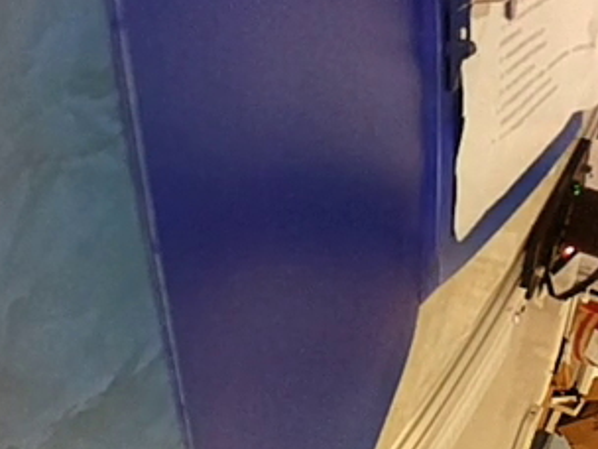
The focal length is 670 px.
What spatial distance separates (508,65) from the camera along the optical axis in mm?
352

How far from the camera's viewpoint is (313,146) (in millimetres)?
219

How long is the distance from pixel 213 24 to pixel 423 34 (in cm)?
13.0

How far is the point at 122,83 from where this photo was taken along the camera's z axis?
0.477 ft

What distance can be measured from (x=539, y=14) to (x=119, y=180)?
11.96 inches

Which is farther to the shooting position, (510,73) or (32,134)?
(510,73)

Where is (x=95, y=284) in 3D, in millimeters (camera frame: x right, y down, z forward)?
(-49, 15, 156)

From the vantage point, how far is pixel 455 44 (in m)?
0.287

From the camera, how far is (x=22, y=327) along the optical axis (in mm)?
140

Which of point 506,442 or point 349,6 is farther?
point 506,442

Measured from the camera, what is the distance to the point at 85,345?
159 mm

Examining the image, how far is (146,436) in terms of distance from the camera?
0.190 metres

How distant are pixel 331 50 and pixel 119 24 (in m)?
0.090

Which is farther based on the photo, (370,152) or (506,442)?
(506,442)

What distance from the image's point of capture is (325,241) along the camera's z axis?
9.62 inches

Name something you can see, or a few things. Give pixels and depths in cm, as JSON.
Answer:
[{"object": "cover", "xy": [280, 121], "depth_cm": 19.9}]

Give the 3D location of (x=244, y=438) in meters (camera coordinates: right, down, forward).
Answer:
(-0.019, 0.078, 0.237)

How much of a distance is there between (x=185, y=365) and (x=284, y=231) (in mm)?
54
